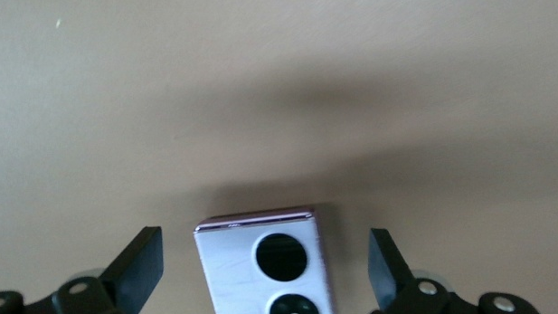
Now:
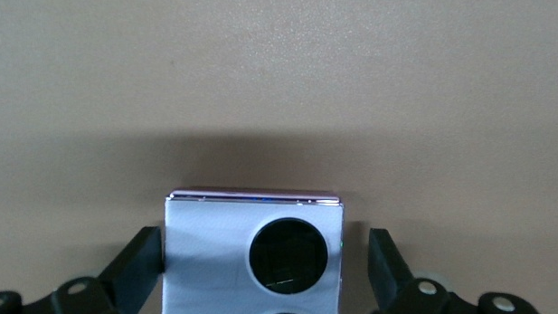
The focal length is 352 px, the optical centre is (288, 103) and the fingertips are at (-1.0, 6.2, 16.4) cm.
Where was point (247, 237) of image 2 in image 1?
[251, 249]
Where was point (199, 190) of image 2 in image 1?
[214, 221]
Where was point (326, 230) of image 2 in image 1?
[302, 238]
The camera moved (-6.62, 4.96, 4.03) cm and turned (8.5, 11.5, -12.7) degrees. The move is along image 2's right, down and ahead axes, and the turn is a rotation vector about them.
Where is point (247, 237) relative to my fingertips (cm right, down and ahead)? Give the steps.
Match in image 1: (251, 249)
Lens distortion: small
Corrected for the turn = (251, 249) rotated by (-8.5, -11.5, 12.7) degrees = (129, 303)
Shift in x = 129 − 247 = -118 px
Pixels from centre = 129 − 288 = -159 px
Depth = (focal length × move right − pixels from centre × move ahead) ÷ shift = (352 × (-6.62) − (-159) × 4.03) ÷ (-118) = (-2330.24 − (-640.77)) ÷ (-118) = -1689.47 ÷ (-118) = 14.3 cm
Right of the camera = (x − centre x) × depth ÷ focal length = (247 − 288) × 14.3 ÷ 352 = -1.7 cm
Down from the camera = (y − centre y) × depth ÷ focal length = (237 − 103) × 14.3 ÷ 352 = 5.4 cm
Offset = (right, down, depth) − fingertips = (-1.7, 5.4, 14.3) − (-1.0, 6.2, 16.4) = (-0.7, -0.8, -2.1) cm
Would the fingertips close on that exact spot? yes
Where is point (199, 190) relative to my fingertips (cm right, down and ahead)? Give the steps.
Match in image 1: (214, 221)
Lens distortion: small
Corrected for the turn = (214, 221) rotated by (-8.5, -11.5, 12.7) degrees = (94, 263)
Shift in x = 94 − 199 = -105 px
Pixels from centre = 94 − 288 = -194 px
Depth = (focal length × move right − pixels from centre × move ahead) ÷ shift = (352 × (-6.62) − (-194) × 4.03) ÷ (-105) = (-2330.24 − (-781.82)) ÷ (-105) = -1548.42 ÷ (-105) = 14.7 cm
Right of the camera = (x − centre x) × depth ÷ focal length = (199 − 288) × 14.7 ÷ 352 = -3.7 cm
Down from the camera = (y − centre y) × depth ÷ focal length = (190 − 103) × 14.7 ÷ 352 = 3.6 cm
Offset = (right, down, depth) − fingertips = (-3.7, 3.6, 14.7) − (-1.0, 6.2, 16.4) = (-2.7, -2.6, -1.7) cm
Would the fingertips close on that exact spot? no
